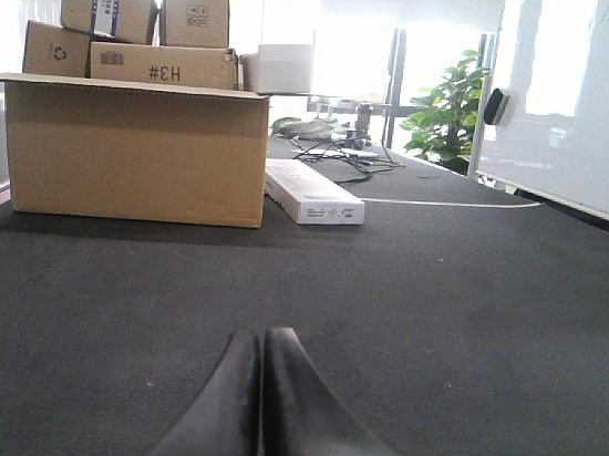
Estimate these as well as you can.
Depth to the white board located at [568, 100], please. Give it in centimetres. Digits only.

139.4

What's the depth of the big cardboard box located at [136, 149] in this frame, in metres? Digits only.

0.947

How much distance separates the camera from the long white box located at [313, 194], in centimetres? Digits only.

112.3

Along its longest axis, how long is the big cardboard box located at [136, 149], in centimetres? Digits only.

44.1

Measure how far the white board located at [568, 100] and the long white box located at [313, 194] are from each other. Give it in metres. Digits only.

0.767

